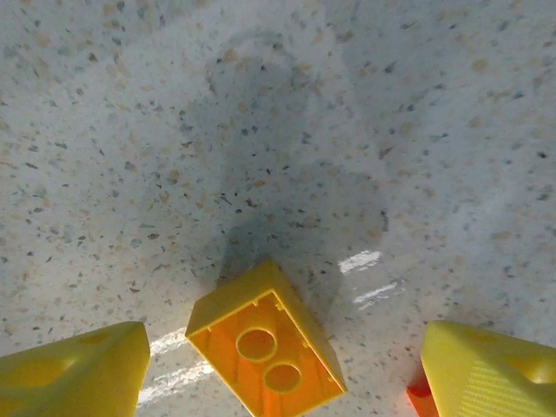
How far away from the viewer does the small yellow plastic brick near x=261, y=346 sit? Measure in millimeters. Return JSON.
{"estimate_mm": 108}
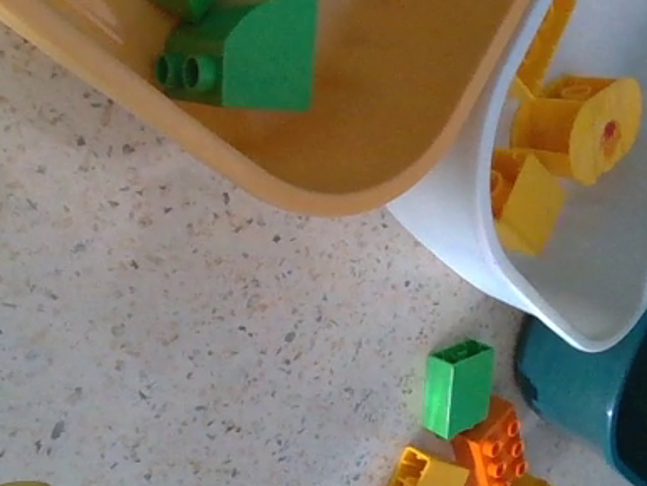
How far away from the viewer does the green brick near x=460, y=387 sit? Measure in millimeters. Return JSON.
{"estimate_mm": 296}
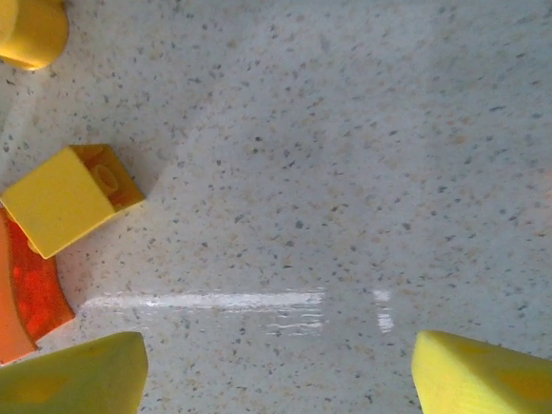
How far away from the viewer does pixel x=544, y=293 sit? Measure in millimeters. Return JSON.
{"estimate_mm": 179}
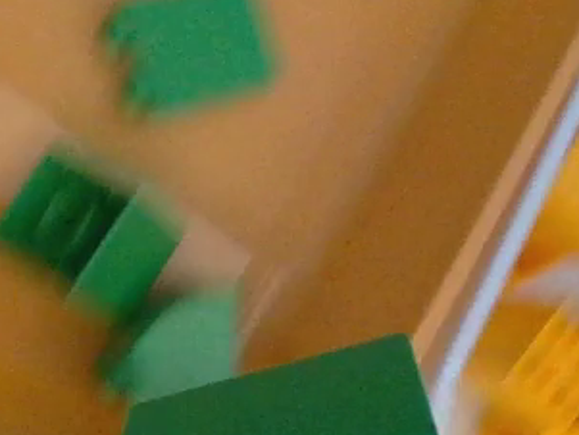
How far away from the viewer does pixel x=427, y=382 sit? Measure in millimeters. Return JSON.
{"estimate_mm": 182}
